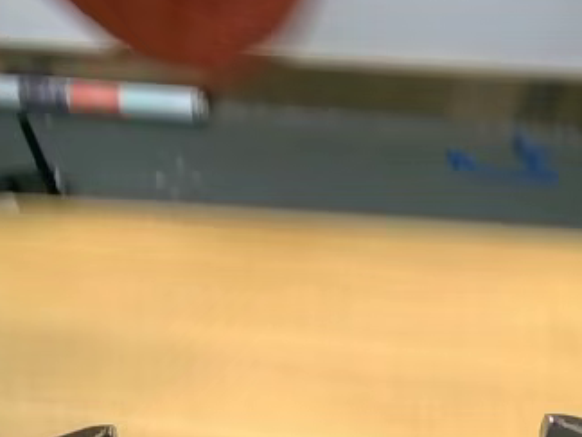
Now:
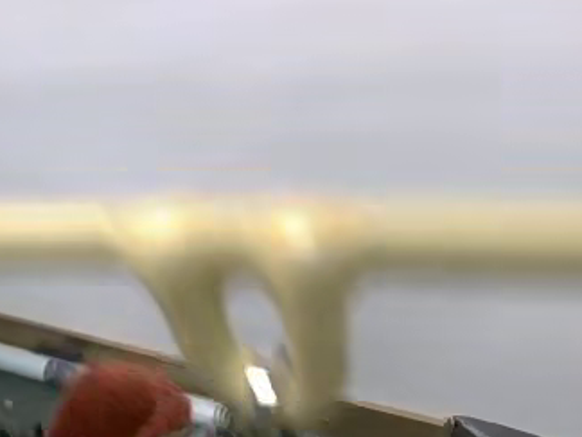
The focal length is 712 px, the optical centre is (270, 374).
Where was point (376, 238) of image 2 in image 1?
out of view
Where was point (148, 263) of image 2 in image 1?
out of view
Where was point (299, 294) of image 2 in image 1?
out of view
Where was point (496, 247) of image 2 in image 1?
out of view
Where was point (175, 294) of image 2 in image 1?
out of view
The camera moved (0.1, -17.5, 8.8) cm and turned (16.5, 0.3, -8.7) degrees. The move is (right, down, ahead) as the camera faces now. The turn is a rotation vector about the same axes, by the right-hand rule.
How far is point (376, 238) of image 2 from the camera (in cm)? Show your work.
Same point in image 1: out of view, so can't triangulate
Estimated depth ≈ 6.5 cm
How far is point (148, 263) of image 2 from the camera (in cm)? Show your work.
Same point in image 1: out of view, so can't triangulate
Estimated depth ≈ 6.9 cm
